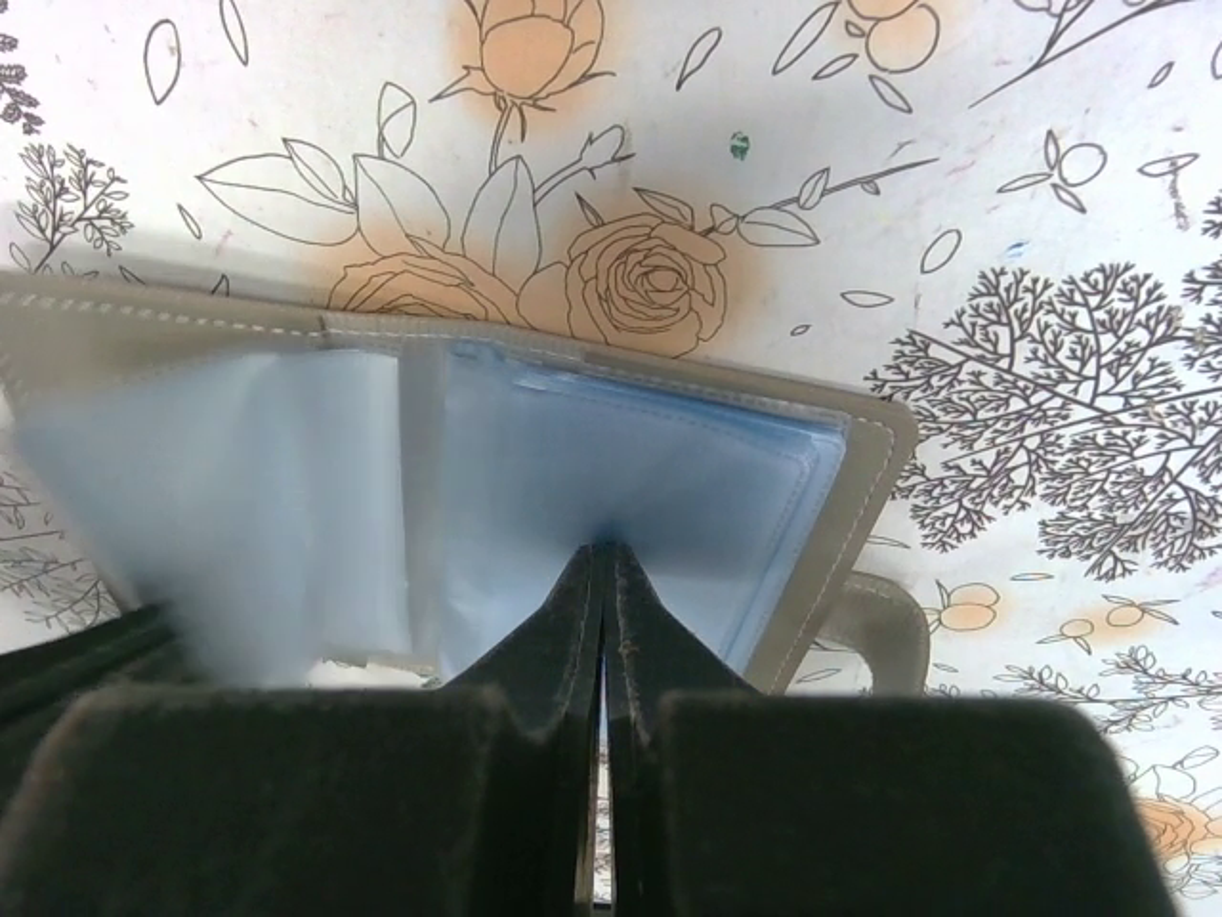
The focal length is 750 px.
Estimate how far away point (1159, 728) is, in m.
0.173
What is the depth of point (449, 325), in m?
0.128
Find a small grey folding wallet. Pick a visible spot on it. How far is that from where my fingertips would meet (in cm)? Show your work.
Where the fingertips would meet: at (604, 566), depth ~ 14.9 cm
Small grey folding wallet: at (316, 482), depth ~ 15.0 cm
Ahead = object depth - fingertip depth = 15.0 - 14.9 = 0.1 cm
Right of the fingertips ~ -5.8 cm
Down from the fingertips ~ -1.6 cm
Total distance = sqrt(ahead**2 + right**2 + down**2) = sqrt(0.1**2 + (-5.8)**2 + (-1.6)**2) = 6.0 cm
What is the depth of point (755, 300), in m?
0.119
